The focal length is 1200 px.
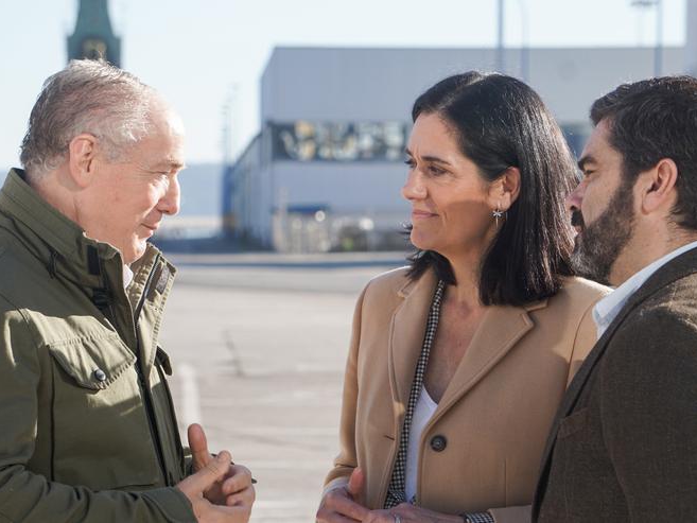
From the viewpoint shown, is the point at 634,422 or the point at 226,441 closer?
the point at 634,422

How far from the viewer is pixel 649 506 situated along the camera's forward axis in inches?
89.6

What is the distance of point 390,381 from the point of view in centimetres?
343

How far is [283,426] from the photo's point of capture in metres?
10.9

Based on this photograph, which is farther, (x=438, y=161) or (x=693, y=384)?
(x=438, y=161)

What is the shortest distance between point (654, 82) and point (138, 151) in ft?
4.11

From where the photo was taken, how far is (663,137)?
103 inches

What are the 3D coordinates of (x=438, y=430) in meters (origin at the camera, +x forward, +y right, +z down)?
(3.25, 0.24, 0.46)

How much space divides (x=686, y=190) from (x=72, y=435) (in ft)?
4.81

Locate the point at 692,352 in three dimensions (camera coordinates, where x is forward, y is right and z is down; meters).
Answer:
(2.26, 0.65, 0.17)

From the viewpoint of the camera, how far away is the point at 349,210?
67938mm

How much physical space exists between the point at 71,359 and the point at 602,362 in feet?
3.84

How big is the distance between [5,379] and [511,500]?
4.55ft

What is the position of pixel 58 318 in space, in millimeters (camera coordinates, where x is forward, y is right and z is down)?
(2740, -662, 131)

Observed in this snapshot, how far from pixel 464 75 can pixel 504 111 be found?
184mm

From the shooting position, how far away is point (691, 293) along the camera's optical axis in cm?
242

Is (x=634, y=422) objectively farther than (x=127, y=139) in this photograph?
No

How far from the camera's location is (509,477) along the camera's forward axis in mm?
3214

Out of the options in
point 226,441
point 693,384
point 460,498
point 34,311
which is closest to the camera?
point 693,384

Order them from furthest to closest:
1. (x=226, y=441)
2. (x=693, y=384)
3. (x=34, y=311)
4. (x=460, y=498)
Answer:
(x=226, y=441) > (x=460, y=498) > (x=34, y=311) > (x=693, y=384)

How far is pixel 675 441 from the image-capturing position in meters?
2.24

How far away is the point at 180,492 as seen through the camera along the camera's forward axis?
2827 millimetres

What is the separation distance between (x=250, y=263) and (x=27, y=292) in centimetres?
4719
